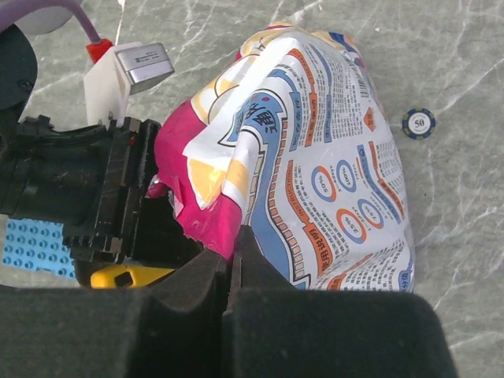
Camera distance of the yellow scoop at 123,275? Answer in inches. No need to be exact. I'd say 9 inches.
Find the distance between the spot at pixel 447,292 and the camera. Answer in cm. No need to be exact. Maybe 44 centimetres.
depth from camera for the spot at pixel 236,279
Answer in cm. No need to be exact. It's roughly 8 centimetres from the lens.
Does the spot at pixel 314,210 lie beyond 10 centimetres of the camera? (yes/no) yes
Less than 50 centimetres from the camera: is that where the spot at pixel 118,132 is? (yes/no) yes
